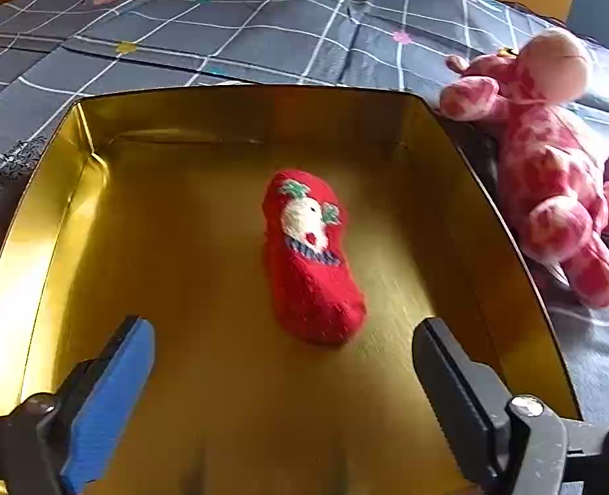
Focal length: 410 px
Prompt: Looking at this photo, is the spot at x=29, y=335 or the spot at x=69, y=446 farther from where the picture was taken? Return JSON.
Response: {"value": "spot at x=29, y=335"}

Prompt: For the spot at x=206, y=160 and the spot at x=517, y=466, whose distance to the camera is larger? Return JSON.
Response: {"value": "spot at x=206, y=160"}

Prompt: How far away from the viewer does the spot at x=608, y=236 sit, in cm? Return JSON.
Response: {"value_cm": 31.6}

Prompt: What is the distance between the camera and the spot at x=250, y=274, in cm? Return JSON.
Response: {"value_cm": 24.2}

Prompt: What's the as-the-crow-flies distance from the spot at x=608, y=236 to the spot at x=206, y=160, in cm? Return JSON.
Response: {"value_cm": 37.4}

